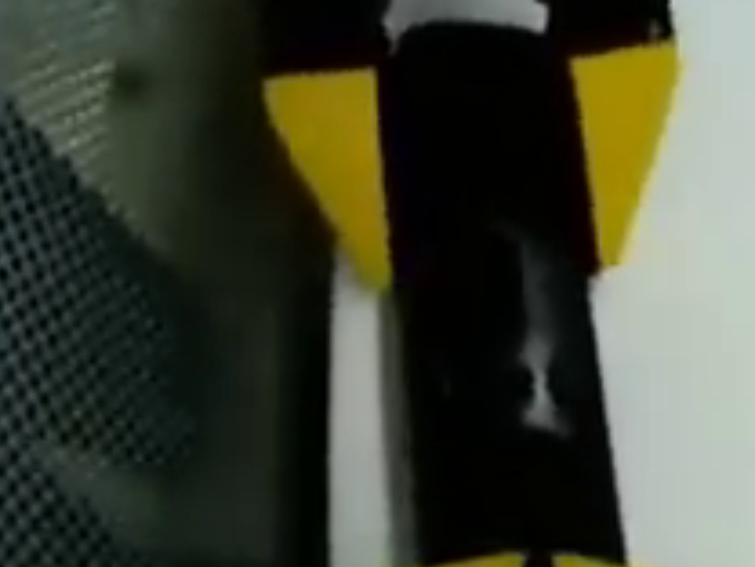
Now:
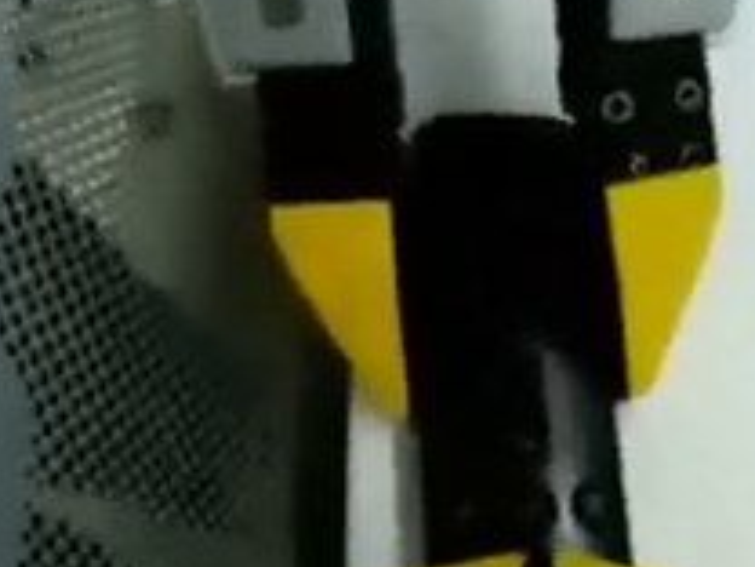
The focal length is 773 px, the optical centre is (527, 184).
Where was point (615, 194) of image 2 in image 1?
[579, 67]
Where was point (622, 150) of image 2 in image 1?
[586, 26]
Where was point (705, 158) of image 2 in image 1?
[663, 34]
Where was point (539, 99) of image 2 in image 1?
[514, 6]
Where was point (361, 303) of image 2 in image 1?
[347, 169]
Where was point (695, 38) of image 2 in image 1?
out of view
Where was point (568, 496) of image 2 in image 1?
[544, 360]
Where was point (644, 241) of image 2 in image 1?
[614, 113]
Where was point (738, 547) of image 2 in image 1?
[711, 424]
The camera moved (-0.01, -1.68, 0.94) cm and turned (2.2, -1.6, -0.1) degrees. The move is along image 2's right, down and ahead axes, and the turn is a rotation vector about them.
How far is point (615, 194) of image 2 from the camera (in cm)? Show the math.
In image 1: (579, 67)
Lens distortion: small
Corrected for the turn = (579, 67) rotated by (-2.2, 1.6, 0.1) degrees = (601, 97)
Disparity in y = 97 - 194 = -97 px
Pixels from centre = 97 - 184 = -87 px
Depth = (focal length * move down - pixels from centre * move ahead) / disparity = (773 * (-1.68) - (-87) * 0.94) / (-97) = (-1298.64 - (-81.78)) / (-97) = -1216.86 / (-97) = 12.5 cm
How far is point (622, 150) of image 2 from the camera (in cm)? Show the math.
In image 1: (586, 26)
Lens distortion: small
Corrected for the turn = (586, 26) rotated by (-2.2, 1.6, 0.1) degrees = (608, 56)
Disparity in y = 56 - 150 = -94 px
Pixels from centre = 56 - 184 = -128 px
Depth = (focal length * move down - pixels from centre * move ahead) / disparity = (773 * (-1.68) - (-128) * 0.94) / (-94) = (-1298.64 - (-120.32)) / (-94) = -1178.32 / (-94) = 12.5 cm
